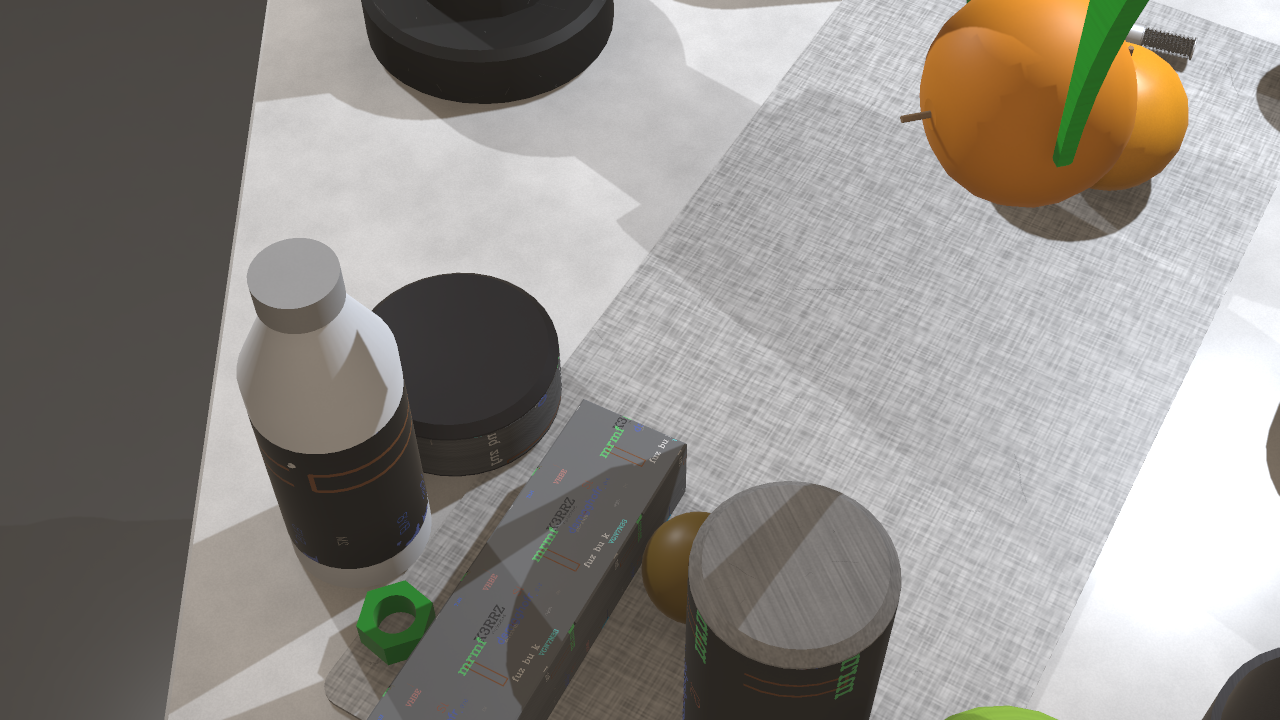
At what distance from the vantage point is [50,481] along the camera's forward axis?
1716 millimetres

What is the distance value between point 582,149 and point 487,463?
0.622 feet

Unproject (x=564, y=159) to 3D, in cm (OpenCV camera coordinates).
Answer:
(-3.6, -9.5, 78.1)

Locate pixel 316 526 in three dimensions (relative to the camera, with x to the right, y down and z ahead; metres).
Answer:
(-0.119, 0.061, 0.606)

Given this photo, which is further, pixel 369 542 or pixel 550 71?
pixel 550 71

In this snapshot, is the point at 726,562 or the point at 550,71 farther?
the point at 550,71

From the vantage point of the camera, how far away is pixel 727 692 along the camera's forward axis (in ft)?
1.707

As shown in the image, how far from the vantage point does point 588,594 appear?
0.599m

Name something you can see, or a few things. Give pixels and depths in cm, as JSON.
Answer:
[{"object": "can", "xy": [474, 369], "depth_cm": 66.1}]

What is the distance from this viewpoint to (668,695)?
24.16 inches

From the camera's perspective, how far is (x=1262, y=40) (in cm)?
82.5

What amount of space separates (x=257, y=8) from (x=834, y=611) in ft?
5.995

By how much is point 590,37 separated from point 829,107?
12.1 cm

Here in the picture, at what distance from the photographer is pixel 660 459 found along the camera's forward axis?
63.4cm

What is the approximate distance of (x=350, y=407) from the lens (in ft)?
1.818

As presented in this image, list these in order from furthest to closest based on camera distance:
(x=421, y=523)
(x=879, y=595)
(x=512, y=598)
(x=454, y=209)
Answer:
(x=454, y=209) > (x=421, y=523) > (x=512, y=598) > (x=879, y=595)

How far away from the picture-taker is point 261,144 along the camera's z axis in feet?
2.584

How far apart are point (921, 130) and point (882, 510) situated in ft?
0.708
